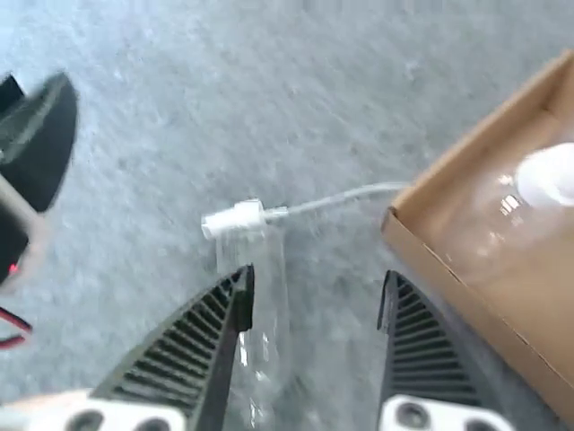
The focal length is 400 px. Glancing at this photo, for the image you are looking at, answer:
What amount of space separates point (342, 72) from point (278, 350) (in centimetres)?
22.3

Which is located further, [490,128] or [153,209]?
[153,209]

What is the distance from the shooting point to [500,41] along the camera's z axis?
12.88 inches

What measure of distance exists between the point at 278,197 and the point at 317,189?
3.0 cm

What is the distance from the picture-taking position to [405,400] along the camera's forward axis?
0.078 meters

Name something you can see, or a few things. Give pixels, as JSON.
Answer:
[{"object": "bottle", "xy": [257, 306]}]

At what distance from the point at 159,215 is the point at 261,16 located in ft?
0.669

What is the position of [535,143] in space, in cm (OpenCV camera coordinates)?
(16.9, -5.1, 28.6)

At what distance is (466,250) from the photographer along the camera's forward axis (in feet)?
0.868

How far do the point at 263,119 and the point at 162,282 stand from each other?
146 mm

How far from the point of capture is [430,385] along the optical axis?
8.6cm

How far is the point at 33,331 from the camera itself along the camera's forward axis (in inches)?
11.00

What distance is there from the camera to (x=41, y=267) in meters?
0.297

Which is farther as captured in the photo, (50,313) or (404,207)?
(50,313)

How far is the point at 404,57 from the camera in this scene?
1.089 ft

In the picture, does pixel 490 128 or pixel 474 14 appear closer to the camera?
pixel 490 128

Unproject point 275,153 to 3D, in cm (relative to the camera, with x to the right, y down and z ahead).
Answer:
(-1.6, -4.8, 31.0)

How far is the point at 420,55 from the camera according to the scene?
0.331 meters
